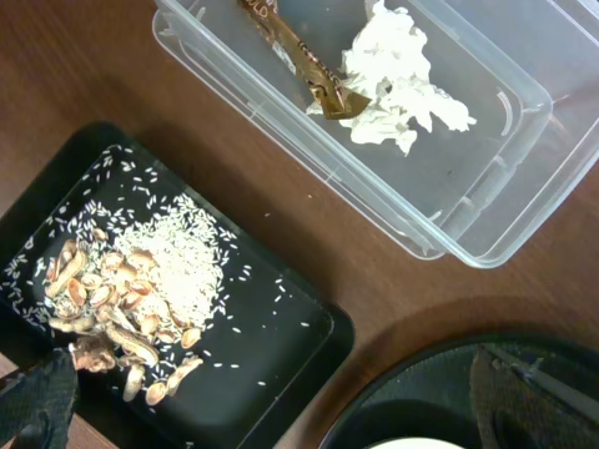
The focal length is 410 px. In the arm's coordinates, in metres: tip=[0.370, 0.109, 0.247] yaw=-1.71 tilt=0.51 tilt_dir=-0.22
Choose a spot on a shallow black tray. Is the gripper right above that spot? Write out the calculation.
Shallow black tray: pixel (227, 412)
Spot straight below the gripper: (261, 282)
Offset right in the image ~ -0.028 m
Offset up in the image ~ -0.110 m
Image right, in the arm's axes = (cos(yaw), sin(yaw)) = (cos(-1.71), sin(-1.71)) = (-0.139, -0.990)
Image up, in the arm's axes = (-sin(yaw), cos(yaw)) = (0.990, -0.139)
Move = offset right * image right + offset up * image up = -0.028 * (-0.139, -0.990) + (-0.110) * (0.990, -0.139) = (-0.105, 0.043) m
Target = tip + move = (0.370, 0.109) + (-0.105, 0.043) = (0.265, 0.152) m
Length of the move = sqrt((-0.105)**2 + 0.043**2) = 0.113 m
Lined up (within 0.02 m)? 0.113 >= 0.02, so no
